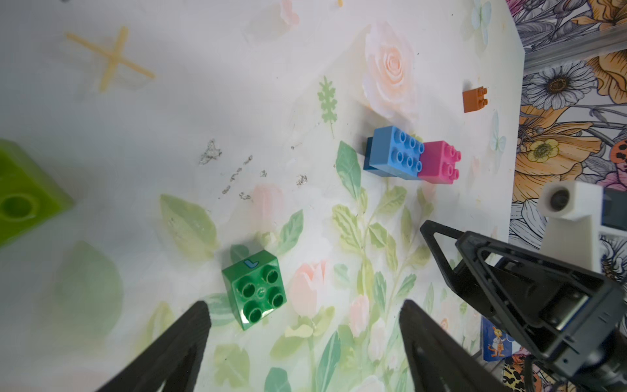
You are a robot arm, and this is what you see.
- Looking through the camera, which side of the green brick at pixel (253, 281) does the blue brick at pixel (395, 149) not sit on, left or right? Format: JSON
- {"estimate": "left"}
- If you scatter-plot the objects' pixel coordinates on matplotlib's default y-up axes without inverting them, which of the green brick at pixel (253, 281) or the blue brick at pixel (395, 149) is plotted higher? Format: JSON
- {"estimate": "the green brick"}
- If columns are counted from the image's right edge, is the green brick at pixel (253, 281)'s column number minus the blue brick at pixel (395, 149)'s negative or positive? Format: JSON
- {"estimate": "positive"}
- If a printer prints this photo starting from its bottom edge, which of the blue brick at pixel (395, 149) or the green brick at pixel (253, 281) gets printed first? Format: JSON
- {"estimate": "the green brick"}
